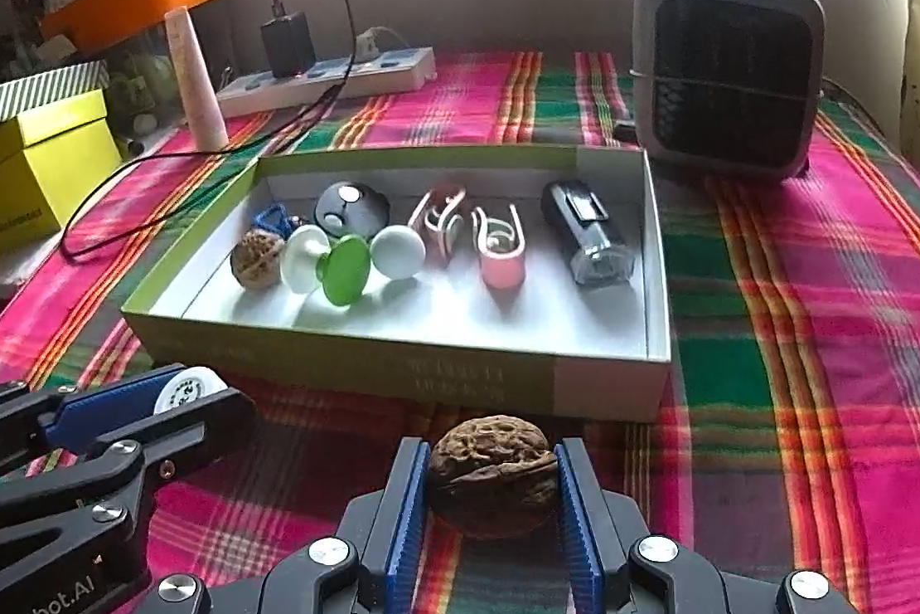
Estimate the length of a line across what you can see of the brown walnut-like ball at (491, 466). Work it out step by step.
Real size ≈ 2.8 cm
Opposite edges: (488, 416), (496, 538)
Apparent size = √((496 - 488)² + (538 - 416)²) = 122 px
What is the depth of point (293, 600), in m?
0.065
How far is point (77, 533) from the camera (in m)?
0.066
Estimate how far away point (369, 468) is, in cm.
17.7
